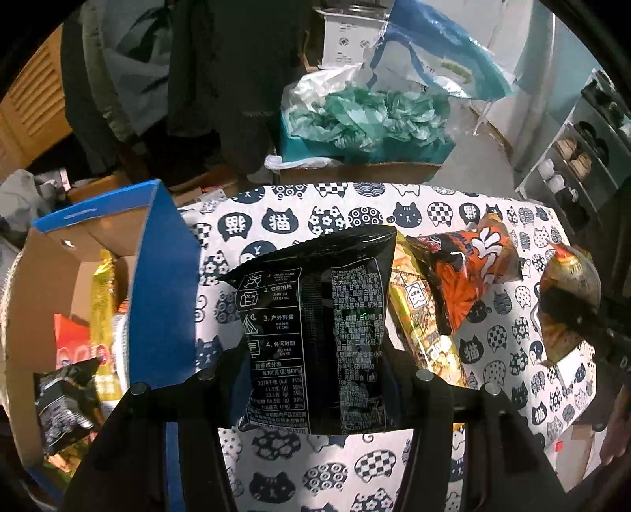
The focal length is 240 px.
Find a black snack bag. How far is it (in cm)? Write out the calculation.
Position in the image: (320, 299)
Opposite edges: (243, 323), (384, 331)
Size in the image = √((384 − 243)² + (331 − 323)²) = 141 px
Actual size ≈ 5.6 cm
Distance from the camera = focal length × actual size ÷ size in the image = 240 × 5.6 ÷ 141 = 9.5 cm
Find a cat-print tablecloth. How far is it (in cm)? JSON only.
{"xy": [284, 223], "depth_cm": 25.7}
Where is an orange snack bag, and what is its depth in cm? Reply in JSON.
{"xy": [469, 276], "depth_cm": 19.1}
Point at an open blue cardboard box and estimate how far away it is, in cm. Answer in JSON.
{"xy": [158, 284], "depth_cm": 14.7}
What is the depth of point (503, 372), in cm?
21.0
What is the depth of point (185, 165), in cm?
61.9
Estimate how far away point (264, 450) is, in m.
0.159
